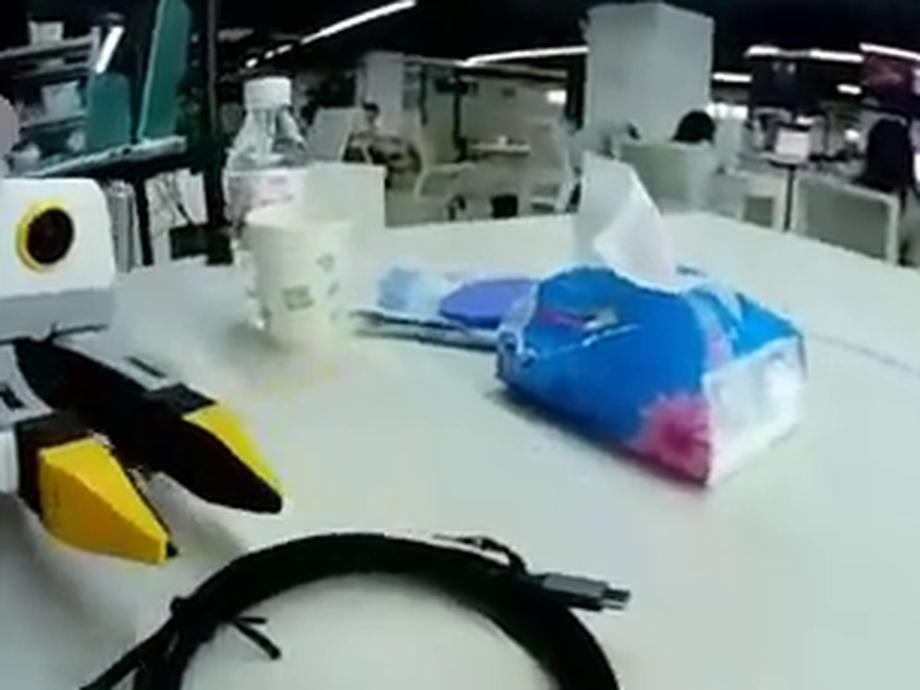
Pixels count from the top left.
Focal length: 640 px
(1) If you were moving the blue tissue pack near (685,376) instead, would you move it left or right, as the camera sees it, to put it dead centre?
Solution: Left
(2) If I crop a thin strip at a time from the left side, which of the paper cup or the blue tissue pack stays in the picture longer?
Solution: The blue tissue pack
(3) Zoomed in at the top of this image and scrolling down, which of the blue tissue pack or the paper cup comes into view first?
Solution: The paper cup
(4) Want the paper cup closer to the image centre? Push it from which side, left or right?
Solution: Left
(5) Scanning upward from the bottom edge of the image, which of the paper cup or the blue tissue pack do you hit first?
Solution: The blue tissue pack
